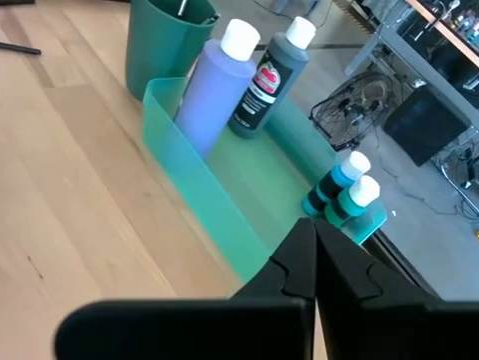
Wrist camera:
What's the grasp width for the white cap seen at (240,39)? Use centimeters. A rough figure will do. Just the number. 3
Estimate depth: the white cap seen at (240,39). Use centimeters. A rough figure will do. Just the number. 26
